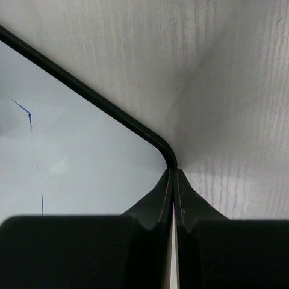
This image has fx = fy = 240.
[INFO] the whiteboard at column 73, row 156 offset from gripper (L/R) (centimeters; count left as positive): 7
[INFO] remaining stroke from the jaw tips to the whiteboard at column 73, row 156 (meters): 0.02
